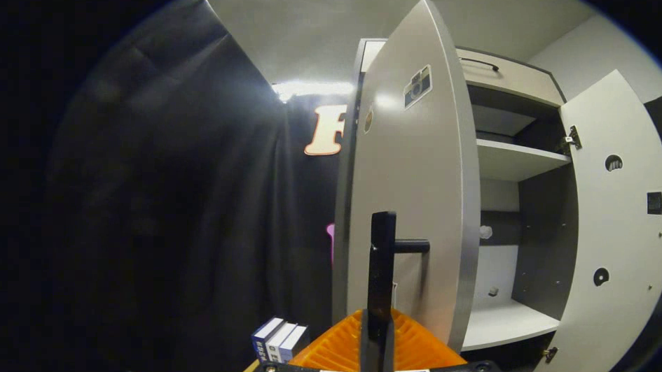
What is the distance between point (359, 175) and the shoe cabinet at (511, 159), measured point to point? Use mm. Format: JSON
Answer:
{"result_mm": 360}
How far off is the shoe cabinet at (511, 159) from whoever took this picture? Use mm. Format: JSON
Answer:
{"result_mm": 375}
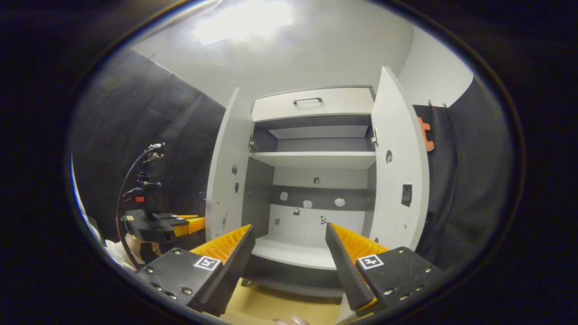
What is the distance between point (336, 233) and the top drawer at (311, 106), measured point to point? Use mm. Format: JSON
Answer:
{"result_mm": 500}
How far off is point (365, 250) from whoever took this picture? Use mm. Format: JSON
Answer:
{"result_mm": 81}
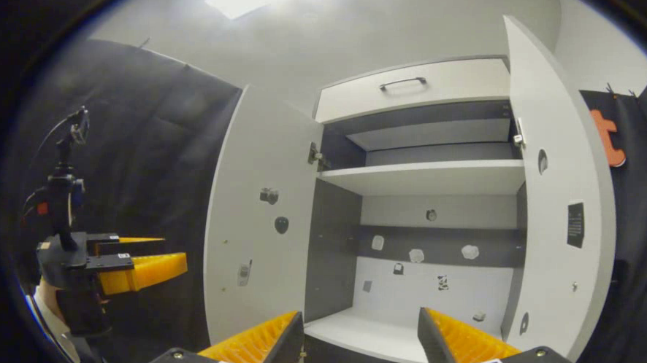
What is the distance between point (411, 130) and point (517, 145), measured point to point? Use mm. Format: JSON
Answer:
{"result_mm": 308}
How far off is point (372, 223) from whoever took this picture? Use mm. Format: JSON
Answer:
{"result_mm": 742}
